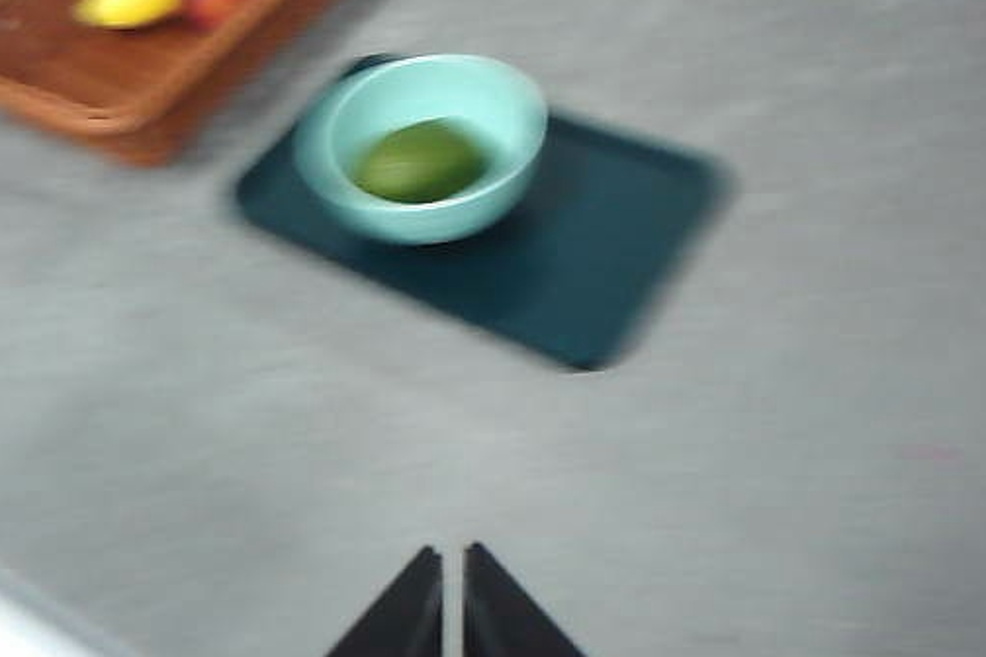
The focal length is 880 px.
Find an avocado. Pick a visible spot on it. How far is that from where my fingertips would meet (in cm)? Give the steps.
Where the fingertips would meet: pixel (455, 574), depth ≈ 12.3 cm
Avocado: pixel (425, 161), depth ≈ 47.0 cm
Ahead = object depth − fingertip depth = 47.0 − 12.3 = 34.7 cm
Right of the fingertips ≈ -1.3 cm
Down from the fingertips ≈ -13.8 cm
Straight-line distance = √(ahead² + right² + down²) = √(34.7² + (-1.3)² + (-13.8)²) = 37.4 cm
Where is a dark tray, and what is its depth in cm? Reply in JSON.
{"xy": [570, 268], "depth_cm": 48.2}
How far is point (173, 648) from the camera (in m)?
0.39
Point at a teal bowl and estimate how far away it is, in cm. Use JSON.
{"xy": [492, 100], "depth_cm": 50.1}
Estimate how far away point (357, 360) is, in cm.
46.6
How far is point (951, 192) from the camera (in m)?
0.49
